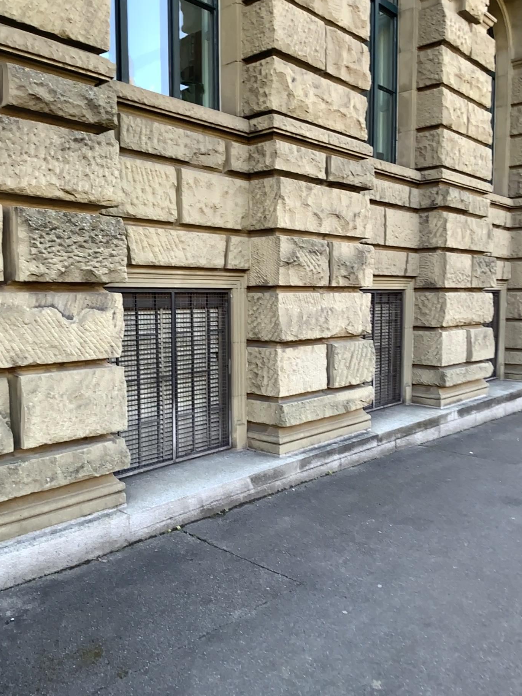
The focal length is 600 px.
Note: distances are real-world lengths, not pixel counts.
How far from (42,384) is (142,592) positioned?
54.1 inches

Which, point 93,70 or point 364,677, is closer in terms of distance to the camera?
point 364,677

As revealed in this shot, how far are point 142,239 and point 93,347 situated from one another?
1064 millimetres

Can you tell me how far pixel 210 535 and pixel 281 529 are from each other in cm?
53

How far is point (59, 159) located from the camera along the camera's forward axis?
369cm

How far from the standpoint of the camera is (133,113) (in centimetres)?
454

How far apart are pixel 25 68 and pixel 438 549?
403cm

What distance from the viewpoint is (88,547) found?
385 cm

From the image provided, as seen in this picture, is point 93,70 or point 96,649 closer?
point 96,649

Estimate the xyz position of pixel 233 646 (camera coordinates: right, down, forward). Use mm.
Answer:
(-135, 1460, 2966)

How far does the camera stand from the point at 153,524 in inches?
165

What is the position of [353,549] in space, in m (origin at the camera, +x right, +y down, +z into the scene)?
(0.62, 1.37, 4.11)

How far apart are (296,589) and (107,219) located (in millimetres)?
2620

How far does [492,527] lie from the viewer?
14.8 feet

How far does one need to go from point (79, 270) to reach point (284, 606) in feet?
7.70

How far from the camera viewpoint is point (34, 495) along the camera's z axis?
146 inches

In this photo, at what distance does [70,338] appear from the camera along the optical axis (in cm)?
383

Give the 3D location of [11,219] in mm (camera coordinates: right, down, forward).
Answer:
(-1481, -764, 3565)

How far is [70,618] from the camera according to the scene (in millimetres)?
3175

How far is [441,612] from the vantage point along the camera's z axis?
330 centimetres
